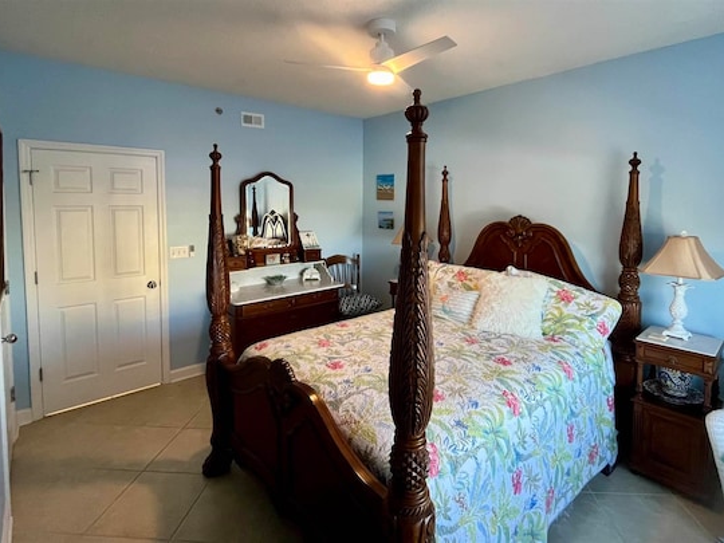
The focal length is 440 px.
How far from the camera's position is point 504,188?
362 centimetres

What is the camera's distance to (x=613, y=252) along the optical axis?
3.00m

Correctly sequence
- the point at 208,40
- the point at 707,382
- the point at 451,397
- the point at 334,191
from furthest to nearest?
the point at 334,191 → the point at 208,40 → the point at 707,382 → the point at 451,397

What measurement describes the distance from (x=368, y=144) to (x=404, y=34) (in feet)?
8.06

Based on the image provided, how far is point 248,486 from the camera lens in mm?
2545

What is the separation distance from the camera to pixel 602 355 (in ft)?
8.42

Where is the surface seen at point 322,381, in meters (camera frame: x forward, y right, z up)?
(2.07, -0.18, -0.52)

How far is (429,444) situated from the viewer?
1591mm

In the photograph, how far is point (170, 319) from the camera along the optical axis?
392cm

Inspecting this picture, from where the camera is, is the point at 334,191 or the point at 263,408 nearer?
the point at 263,408

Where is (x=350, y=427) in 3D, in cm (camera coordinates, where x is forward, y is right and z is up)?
(174, -4, -62)

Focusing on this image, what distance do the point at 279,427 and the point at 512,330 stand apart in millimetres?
1544

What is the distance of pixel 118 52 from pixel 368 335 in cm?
250

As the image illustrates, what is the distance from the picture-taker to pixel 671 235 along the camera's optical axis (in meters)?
2.68

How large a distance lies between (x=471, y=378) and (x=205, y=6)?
7.47 ft

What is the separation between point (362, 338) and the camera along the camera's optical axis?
2655 mm

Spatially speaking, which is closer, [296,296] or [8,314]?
[8,314]

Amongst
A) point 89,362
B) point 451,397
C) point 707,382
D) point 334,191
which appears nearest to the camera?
point 451,397

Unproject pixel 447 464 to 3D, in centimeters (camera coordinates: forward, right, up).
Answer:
(158, 31, -70)

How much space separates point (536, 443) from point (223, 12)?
2.64 m

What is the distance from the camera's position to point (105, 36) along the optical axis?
8.98ft

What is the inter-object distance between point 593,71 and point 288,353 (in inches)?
109

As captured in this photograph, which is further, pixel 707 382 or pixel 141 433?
pixel 141 433
